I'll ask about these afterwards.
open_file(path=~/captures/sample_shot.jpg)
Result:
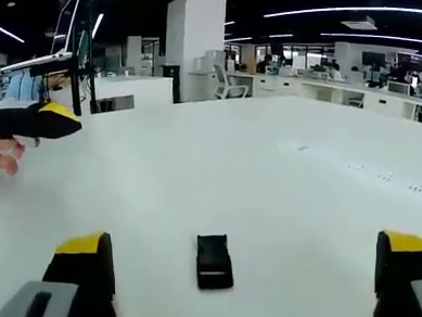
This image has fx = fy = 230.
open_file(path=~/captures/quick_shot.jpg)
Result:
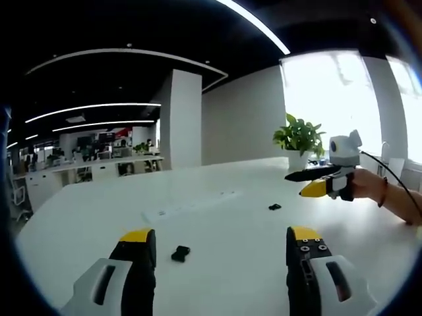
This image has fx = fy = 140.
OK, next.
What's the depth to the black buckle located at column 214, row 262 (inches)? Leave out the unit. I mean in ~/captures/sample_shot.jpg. 4.7
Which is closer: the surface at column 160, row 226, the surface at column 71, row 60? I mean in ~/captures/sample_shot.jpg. surface at column 160, row 226
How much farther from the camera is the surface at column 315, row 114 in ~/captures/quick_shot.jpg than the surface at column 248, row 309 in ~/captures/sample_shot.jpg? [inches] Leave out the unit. 64.8
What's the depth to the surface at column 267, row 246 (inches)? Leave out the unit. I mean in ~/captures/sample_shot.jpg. 5.9
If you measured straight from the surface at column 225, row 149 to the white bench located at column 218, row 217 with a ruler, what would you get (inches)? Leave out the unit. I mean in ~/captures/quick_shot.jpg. 117.2
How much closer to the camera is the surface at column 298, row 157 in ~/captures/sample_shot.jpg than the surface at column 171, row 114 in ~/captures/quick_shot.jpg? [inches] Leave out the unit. 87.0
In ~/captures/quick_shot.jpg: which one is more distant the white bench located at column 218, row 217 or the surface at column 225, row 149 surface at column 225, row 149
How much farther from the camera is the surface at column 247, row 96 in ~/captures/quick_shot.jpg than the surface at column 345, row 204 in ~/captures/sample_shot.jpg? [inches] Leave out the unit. 95.8
